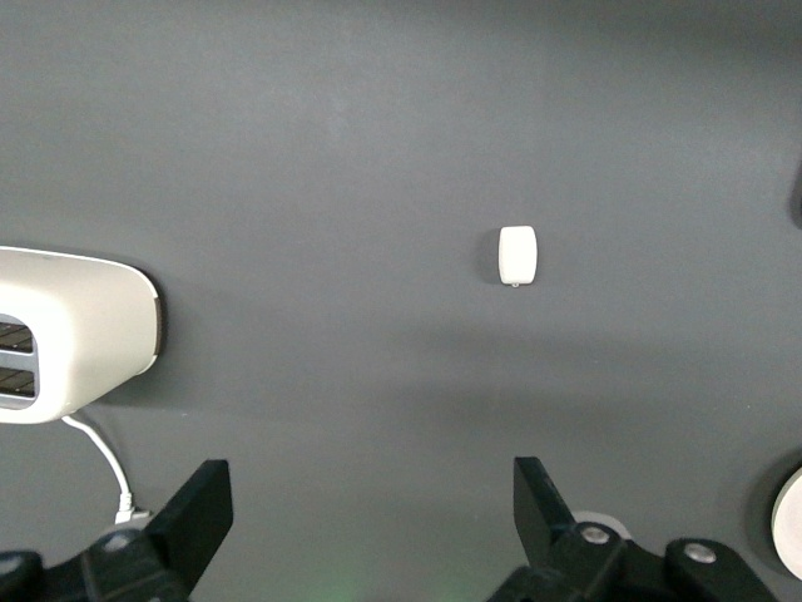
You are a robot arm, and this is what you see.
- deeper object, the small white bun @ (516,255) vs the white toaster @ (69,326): small white bun
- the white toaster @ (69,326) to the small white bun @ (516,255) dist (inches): 17
